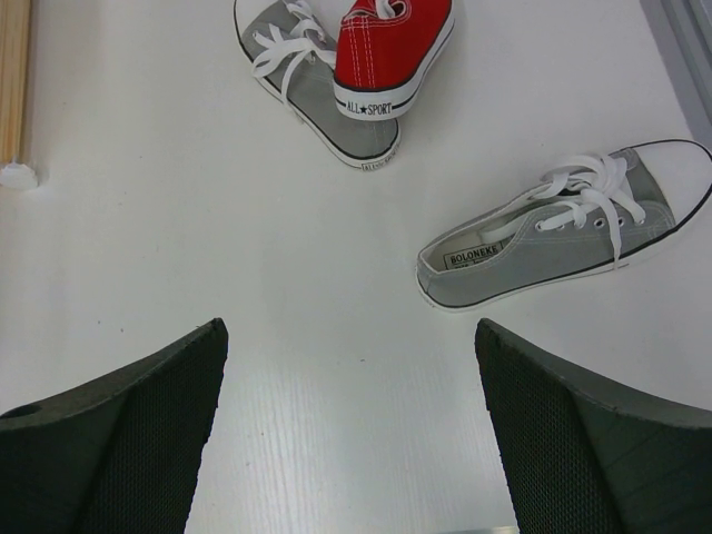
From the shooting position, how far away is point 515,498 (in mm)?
113

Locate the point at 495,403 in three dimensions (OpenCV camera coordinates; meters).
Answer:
(0.041, 0.039, 0.126)

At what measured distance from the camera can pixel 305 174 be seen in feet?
1.42

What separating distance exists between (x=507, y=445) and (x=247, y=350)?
31.8cm

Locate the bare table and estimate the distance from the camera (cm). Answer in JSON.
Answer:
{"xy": [166, 223], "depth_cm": 44.8}

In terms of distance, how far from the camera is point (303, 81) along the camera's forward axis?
41.0 centimetres

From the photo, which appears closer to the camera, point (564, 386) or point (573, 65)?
point (564, 386)

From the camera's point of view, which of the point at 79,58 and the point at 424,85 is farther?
the point at 79,58

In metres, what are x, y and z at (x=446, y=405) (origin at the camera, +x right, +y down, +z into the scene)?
(0.077, 0.114, 0.361)

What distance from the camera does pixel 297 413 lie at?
0.38 meters

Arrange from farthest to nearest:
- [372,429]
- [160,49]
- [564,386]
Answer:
[160,49], [372,429], [564,386]

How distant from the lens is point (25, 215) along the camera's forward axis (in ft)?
1.58

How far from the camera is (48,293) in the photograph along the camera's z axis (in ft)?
1.49

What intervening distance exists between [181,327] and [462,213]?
11.28 inches

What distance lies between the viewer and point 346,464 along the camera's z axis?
363 mm

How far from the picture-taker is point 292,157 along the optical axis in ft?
1.45

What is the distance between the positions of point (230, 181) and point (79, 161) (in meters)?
0.19

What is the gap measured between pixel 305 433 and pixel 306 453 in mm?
16
